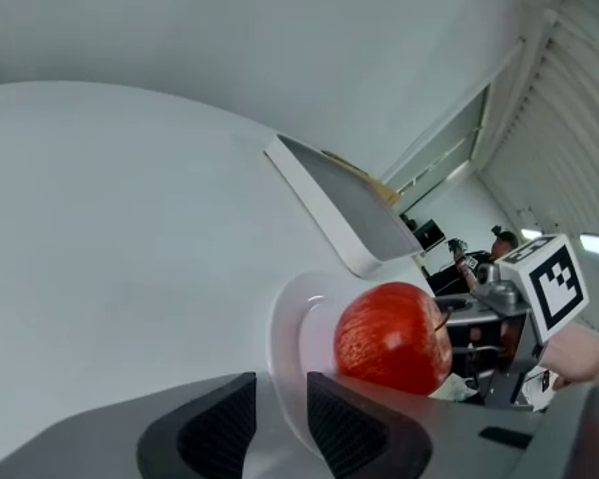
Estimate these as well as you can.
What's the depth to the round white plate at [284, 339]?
11.7 centimetres
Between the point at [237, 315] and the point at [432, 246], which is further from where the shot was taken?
the point at [432, 246]
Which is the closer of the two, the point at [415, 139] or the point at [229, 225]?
the point at [229, 225]
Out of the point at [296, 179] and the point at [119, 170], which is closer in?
the point at [119, 170]
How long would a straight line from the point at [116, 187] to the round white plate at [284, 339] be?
16.8 centimetres
